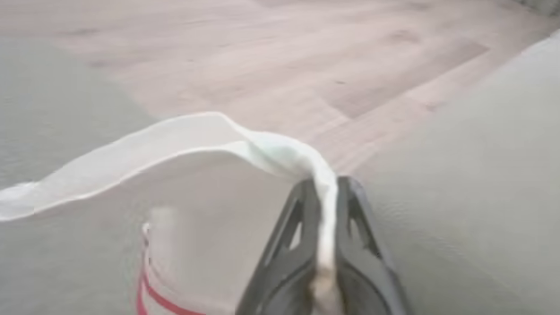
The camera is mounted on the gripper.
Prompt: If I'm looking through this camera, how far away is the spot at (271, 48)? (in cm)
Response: approx. 145 centimetres

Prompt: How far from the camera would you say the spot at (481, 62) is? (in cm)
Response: approx. 185 centimetres

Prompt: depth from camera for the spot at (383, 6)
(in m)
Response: approx. 2.10 metres

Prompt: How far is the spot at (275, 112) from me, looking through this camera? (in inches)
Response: approx. 46 inches

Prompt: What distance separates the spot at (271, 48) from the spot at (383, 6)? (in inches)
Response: approx. 36 inches

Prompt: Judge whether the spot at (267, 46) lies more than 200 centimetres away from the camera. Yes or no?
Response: no

